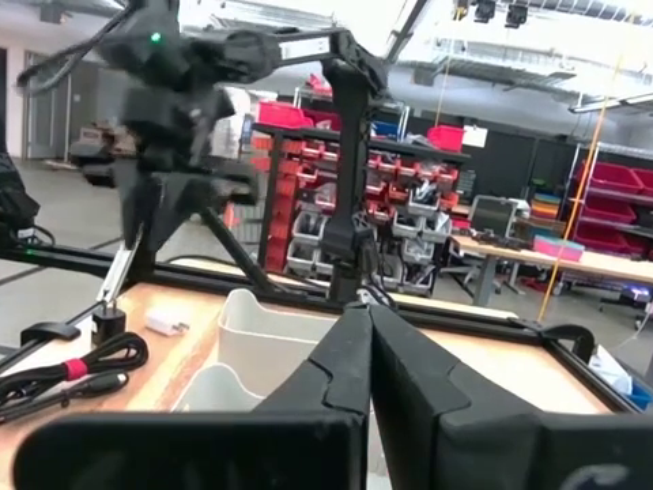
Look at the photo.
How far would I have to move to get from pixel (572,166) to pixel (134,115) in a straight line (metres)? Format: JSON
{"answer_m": 4.037}

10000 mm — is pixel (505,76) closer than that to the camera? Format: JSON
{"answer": true}

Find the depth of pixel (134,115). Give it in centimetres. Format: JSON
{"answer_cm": 39.2}

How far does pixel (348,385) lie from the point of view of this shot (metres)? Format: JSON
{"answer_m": 0.065}

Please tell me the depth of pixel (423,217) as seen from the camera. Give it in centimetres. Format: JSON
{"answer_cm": 221.1}

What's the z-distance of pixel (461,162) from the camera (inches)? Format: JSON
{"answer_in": 89.8}

